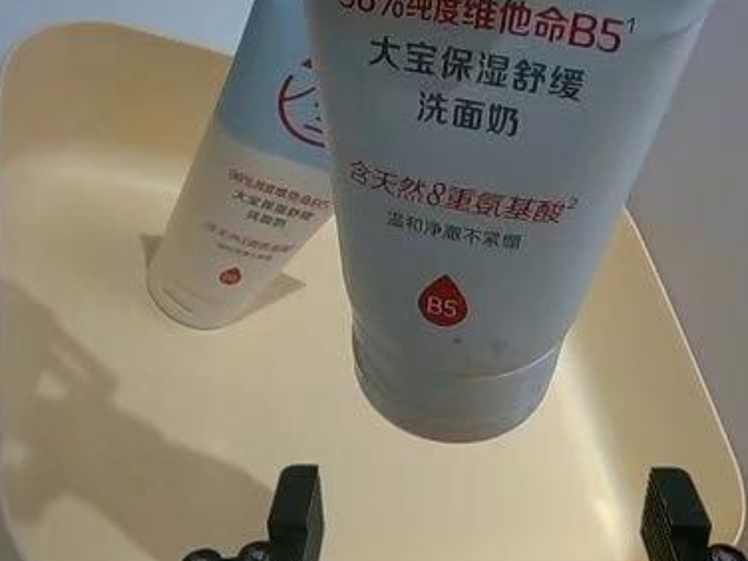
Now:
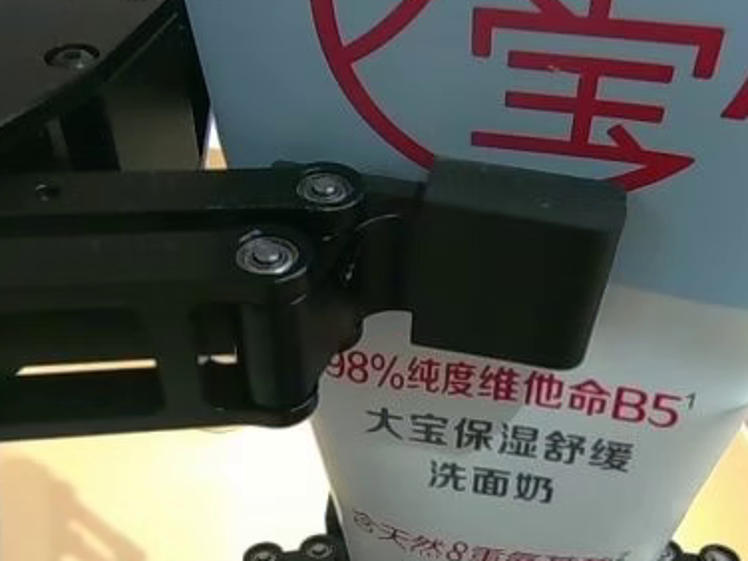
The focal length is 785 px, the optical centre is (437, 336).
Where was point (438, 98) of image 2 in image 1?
out of view
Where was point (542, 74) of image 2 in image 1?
out of view
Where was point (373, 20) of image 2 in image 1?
out of view
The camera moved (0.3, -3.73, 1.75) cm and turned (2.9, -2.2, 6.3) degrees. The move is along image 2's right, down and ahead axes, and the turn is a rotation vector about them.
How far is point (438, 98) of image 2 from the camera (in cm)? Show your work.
In image 1: out of view, so can't triangulate
Estimated depth ~ 6.9 cm
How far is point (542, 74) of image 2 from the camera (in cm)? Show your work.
In image 1: out of view, so can't triangulate
Estimated depth ~ 6.6 cm
